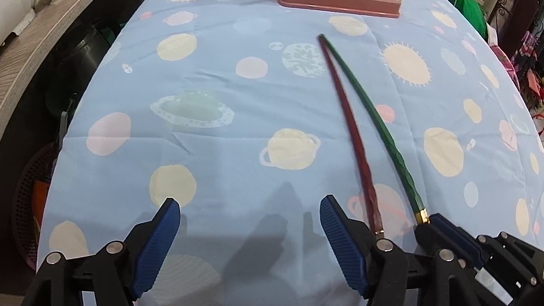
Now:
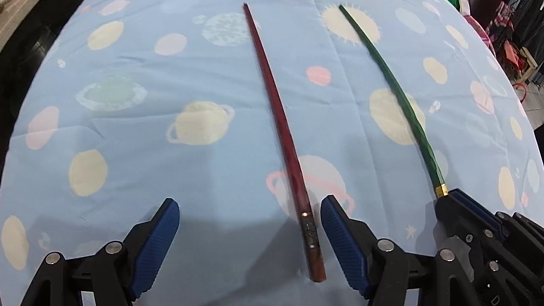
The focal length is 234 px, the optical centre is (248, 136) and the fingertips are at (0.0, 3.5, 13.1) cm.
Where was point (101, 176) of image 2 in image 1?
[189, 192]
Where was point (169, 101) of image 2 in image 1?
[259, 125]
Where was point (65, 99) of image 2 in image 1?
[136, 108]
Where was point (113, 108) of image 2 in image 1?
[199, 125]
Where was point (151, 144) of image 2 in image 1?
[242, 165]
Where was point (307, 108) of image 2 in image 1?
[378, 142]
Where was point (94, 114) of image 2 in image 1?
[176, 128]
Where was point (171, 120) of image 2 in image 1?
[263, 144]
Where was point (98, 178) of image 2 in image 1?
[186, 194]
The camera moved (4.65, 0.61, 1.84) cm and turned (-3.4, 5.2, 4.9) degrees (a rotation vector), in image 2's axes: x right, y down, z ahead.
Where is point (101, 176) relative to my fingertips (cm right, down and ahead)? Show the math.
In image 1: (189, 192)
Lens distortion: too large to triangulate
Depth by eye ≈ 13.2 cm
Right of the camera ≈ -9.8 cm
Down from the camera ≈ 2.7 cm
From the fingertips = (right, down, depth) − fingertips = (-9.8, 2.7, 13.2) − (0.0, 3.5, 13.1) = (-9.8, -0.8, 0.1) cm
Between the fingers? no
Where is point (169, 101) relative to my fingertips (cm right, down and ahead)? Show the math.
In image 1: (259, 125)
Lens distortion: small
Without the rotation = (259, 125) rotated by (3.4, -5.2, -4.9) degrees = (236, 111)
Shift in x = 236 − 169 = 67 px
Pixels from centre = 236 − 248 = -12 px
Depth = (focal length × move right − pixels from centre × move ahead) / shift = (234 × 4.65 − (-12) × 1.84) / 67 = (1088.1 − (-22.08)) / 67 = 1110.18 / 67 = 16.6 cm
Right of the camera ≈ -5.9 cm
Down from the camera ≈ -2.6 cm
From the fingertips = (right, down, depth) − fingertips = (-5.9, -2.6, 16.6) − (0.0, 3.5, 13.1) = (-5.9, -6.1, 3.5) cm
Between the fingers? no
